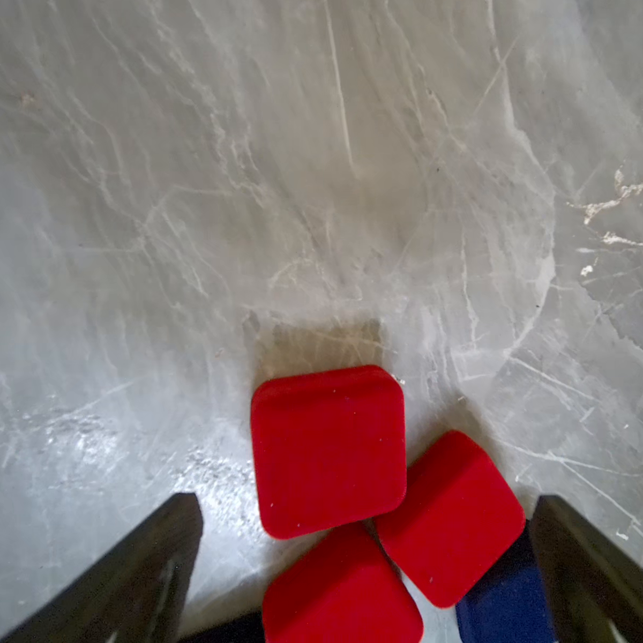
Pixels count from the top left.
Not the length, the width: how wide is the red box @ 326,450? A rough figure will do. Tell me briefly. About 6 cm across.
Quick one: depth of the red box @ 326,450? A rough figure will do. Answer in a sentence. It's roughly 13 cm from the lens.
